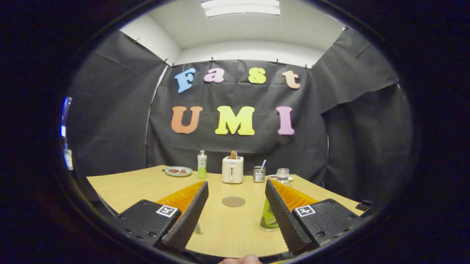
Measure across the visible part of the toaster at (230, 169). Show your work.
Real size ≈ 12.1 cm
Endpoints: (222, 169), (243, 169)
Size in pixels = 243 - 222 = 21 px
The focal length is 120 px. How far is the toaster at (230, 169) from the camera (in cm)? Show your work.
Distance = focal length * real size / size in pixels = 120 * 12.1 / 21 = 69.1 cm
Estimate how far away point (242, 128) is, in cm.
101.9
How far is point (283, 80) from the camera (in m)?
1.06
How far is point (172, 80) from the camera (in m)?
1.13
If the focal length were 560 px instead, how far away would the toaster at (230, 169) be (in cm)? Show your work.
Distance = focal length * real size / size in pixels = 560 * 12.1 / 21 = 322.7 cm
